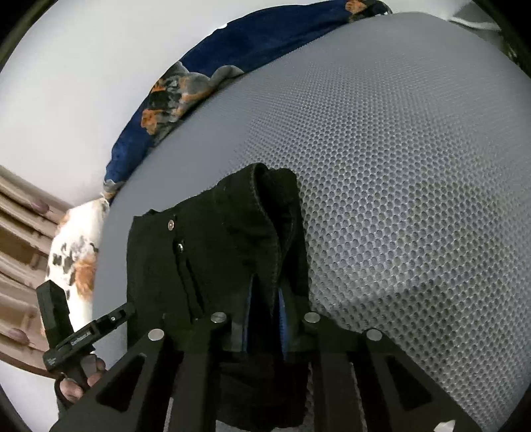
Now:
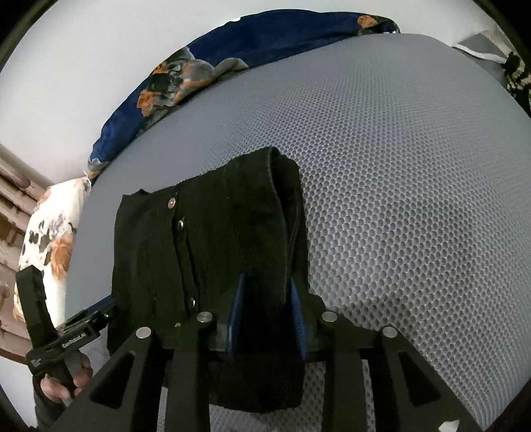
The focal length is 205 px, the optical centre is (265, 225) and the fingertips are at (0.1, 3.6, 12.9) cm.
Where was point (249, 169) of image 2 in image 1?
[235, 191]
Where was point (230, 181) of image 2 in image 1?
[221, 202]
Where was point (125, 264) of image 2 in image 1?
[135, 280]
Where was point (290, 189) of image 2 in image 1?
[285, 206]
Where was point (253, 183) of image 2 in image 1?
[241, 204]
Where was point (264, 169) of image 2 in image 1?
[249, 190]
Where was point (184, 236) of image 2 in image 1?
[184, 257]
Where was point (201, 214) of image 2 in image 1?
[199, 232]
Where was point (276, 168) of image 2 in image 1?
[265, 185]
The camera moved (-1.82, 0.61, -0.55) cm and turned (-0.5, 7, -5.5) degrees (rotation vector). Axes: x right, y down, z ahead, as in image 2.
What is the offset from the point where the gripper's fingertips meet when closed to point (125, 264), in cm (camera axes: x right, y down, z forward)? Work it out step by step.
Match in image 1: (135, 280)
Lens distortion: too large to triangulate
Depth: about 20.3 cm
Right of the camera: about -16.9 cm
Down from the camera: about 4.8 cm
From the fingertips = (right, down, depth) - fingertips = (-16.9, 4.8, 20.3) - (0.1, 3.6, 12.9) = (-17.0, 1.2, 7.4) cm
Between the fingers? no
